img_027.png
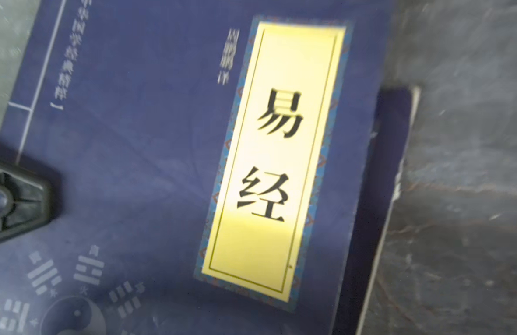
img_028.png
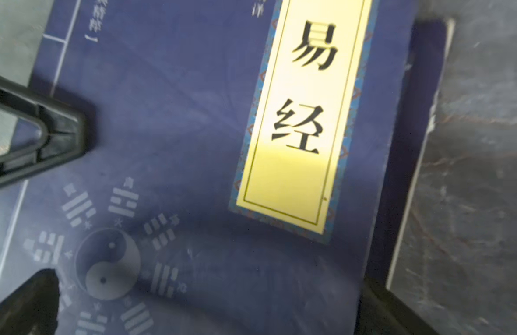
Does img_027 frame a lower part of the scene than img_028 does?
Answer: No
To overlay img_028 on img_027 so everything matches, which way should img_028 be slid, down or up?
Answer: Down
